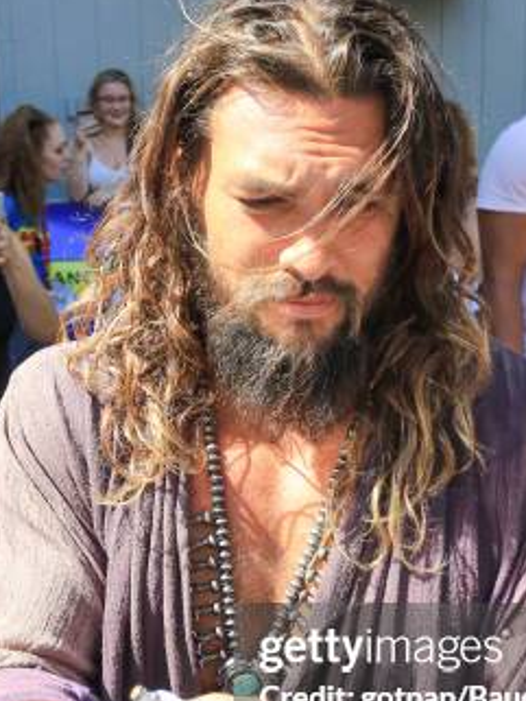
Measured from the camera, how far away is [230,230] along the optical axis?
145cm

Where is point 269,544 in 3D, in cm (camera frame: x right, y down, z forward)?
(1, 21, 148)

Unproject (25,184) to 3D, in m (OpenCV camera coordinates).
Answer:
(-1.06, -0.74, 6.20)

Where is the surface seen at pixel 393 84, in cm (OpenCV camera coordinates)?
(14, -29, 149)

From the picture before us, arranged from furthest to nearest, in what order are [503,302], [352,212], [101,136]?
[101,136], [503,302], [352,212]

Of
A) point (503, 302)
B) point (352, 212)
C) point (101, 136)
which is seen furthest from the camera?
point (101, 136)

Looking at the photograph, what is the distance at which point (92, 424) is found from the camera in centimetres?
149

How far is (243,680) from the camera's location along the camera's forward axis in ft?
4.05

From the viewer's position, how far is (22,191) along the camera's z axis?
6.18 metres

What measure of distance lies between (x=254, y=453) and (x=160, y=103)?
0.41 meters

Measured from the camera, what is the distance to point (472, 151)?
1.75m

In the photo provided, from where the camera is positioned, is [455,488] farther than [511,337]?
No

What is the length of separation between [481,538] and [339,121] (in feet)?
1.50

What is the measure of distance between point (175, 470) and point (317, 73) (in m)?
0.44

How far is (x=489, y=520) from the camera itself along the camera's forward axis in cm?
142

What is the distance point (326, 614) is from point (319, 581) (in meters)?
0.04

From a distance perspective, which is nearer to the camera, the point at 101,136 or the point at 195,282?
the point at 195,282

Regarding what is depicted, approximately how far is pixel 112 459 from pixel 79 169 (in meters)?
4.96

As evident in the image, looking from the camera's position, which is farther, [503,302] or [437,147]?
[503,302]

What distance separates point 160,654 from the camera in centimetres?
138

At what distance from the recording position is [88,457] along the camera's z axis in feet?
4.78

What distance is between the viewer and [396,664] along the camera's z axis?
132 centimetres

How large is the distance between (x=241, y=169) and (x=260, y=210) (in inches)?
2.1
